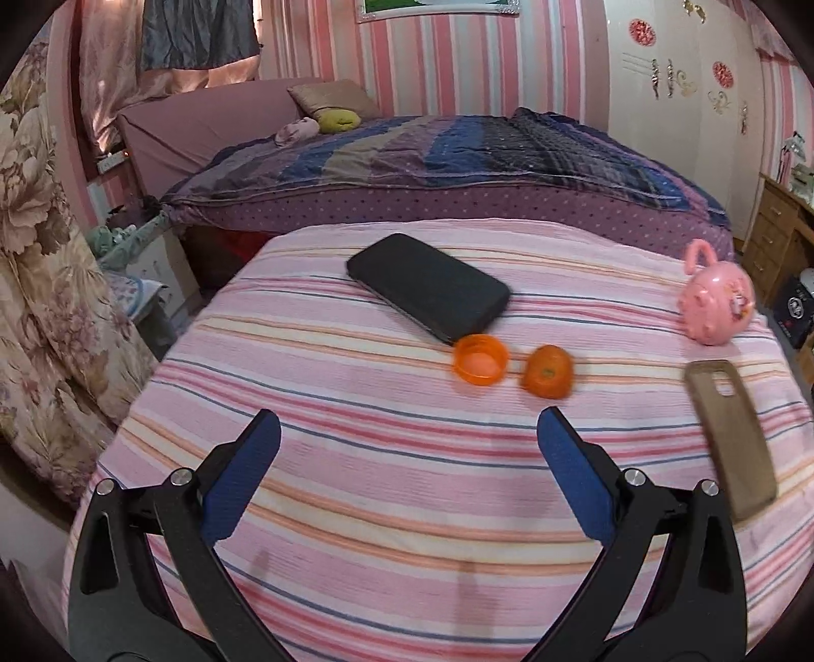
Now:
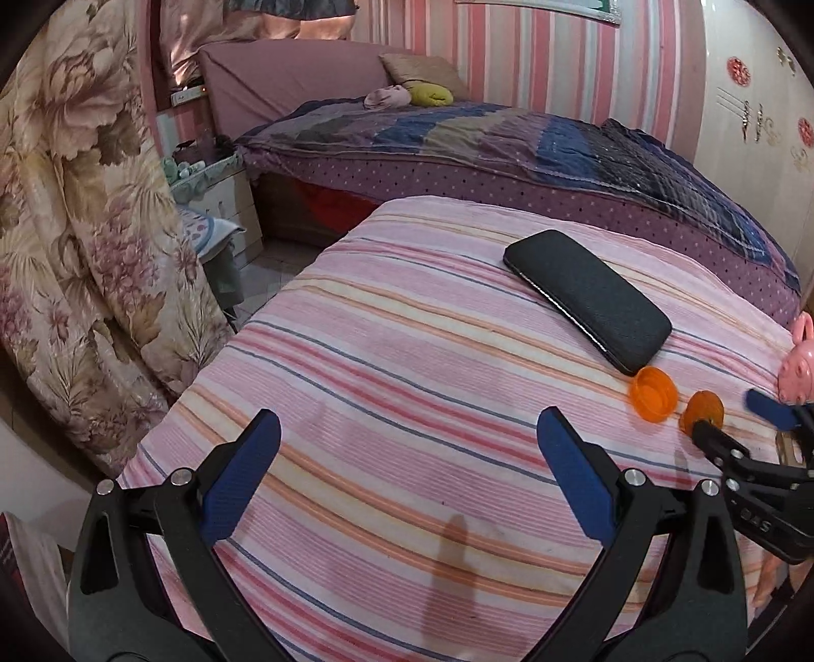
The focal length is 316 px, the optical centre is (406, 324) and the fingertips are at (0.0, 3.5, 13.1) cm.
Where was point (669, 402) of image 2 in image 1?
[500, 364]
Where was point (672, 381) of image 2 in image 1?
[504, 343]
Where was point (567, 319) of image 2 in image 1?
[395, 309]
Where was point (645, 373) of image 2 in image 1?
[469, 342]
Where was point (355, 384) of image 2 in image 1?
[226, 391]
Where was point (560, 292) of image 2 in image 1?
[391, 287]
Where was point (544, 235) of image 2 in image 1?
[385, 240]
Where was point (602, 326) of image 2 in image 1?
[425, 308]
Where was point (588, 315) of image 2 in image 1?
[414, 301]
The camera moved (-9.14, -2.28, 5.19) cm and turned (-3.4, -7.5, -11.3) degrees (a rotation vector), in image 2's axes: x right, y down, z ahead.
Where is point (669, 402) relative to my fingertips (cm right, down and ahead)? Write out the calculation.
Same point in image 1: (500, 364)
Lens distortion: too large to triangulate
Estimated depth ≈ 15.5 cm
Right of the camera ≈ 18.1 cm
Down from the camera ≈ 5.4 cm
From the fingertips = (right, down, depth) − fingertips = (18.1, 5.4, 15.5) − (0.0, 3.5, 13.1) = (18.1, 1.9, 2.4) cm
Between the fingers? no
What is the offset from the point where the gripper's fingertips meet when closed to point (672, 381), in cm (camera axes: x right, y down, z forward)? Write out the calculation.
Same point in image 1: (504, 343)
Lens distortion: too large to triangulate
Estimated depth ≈ 16.1 cm
Right of the camera ≈ 18.9 cm
Down from the camera ≈ 4.1 cm
From the fingertips = (right, down, depth) − fingertips = (18.9, 4.1, 16.1) − (0.0, 3.5, 13.1) = (18.9, 0.6, 3.0) cm
Between the fingers? no
